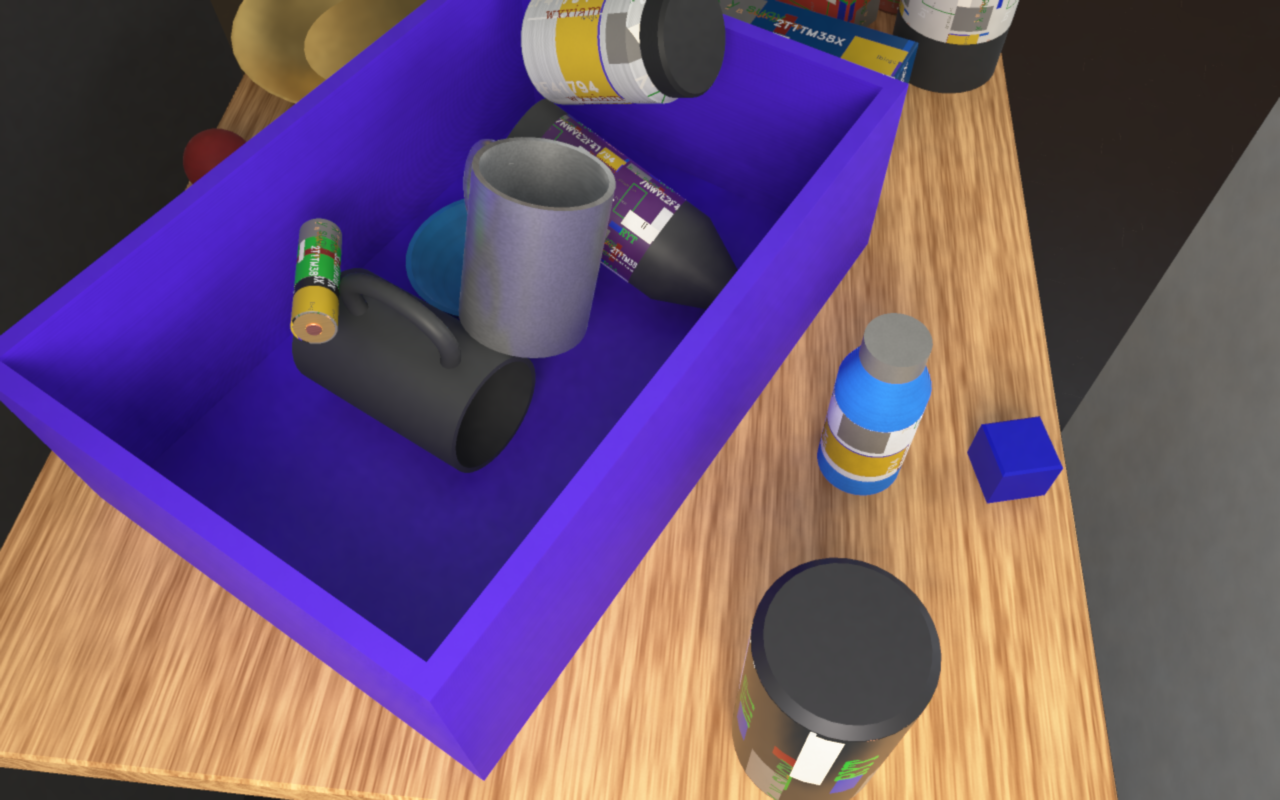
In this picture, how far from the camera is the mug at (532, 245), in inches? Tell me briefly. Around 17.2 inches.
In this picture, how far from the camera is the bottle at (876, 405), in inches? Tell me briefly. Around 17.3 inches.
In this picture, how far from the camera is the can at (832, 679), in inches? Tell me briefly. Around 12.9 inches.
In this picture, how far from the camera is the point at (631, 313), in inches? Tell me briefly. Around 22.4 inches.
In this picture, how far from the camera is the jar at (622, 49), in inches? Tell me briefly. Around 18.9 inches.
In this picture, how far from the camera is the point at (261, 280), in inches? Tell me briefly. Around 20.7 inches.
